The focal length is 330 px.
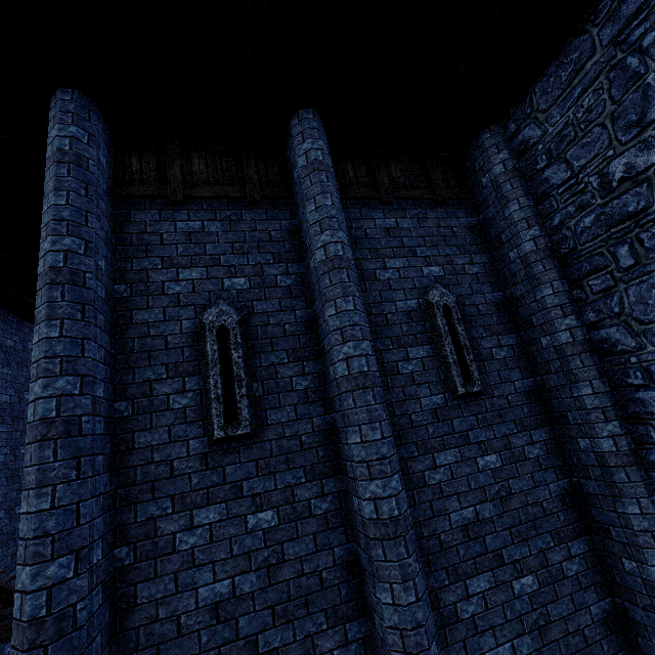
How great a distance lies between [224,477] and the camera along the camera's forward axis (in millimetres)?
3824

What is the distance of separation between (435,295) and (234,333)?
312cm

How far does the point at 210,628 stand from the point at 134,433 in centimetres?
217

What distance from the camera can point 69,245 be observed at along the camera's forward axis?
11.3ft

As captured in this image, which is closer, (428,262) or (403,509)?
(403,509)

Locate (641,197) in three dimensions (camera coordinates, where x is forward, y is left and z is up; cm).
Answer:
(397, -381, 158)

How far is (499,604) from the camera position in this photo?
13.4ft

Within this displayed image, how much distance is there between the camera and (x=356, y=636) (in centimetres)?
364

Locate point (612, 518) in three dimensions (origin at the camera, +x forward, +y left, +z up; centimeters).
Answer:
(434, -378, -253)

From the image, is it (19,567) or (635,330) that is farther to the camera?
(635,330)

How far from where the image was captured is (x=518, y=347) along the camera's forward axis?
5371mm

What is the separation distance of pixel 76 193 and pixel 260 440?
11.5 ft

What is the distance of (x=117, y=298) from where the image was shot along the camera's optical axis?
4.17 meters

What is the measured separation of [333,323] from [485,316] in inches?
115

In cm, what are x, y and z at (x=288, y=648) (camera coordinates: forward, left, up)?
(347, 42, -340)

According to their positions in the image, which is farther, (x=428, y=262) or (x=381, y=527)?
(x=428, y=262)

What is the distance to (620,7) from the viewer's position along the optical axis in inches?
157

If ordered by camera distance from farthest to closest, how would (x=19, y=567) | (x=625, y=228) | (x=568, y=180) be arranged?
(x=568, y=180) > (x=625, y=228) > (x=19, y=567)

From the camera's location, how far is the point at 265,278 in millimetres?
4723

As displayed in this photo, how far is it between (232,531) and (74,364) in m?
2.43

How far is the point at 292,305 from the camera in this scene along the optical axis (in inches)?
185

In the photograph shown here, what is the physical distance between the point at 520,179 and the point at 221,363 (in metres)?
5.54

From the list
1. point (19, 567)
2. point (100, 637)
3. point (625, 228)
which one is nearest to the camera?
point (19, 567)
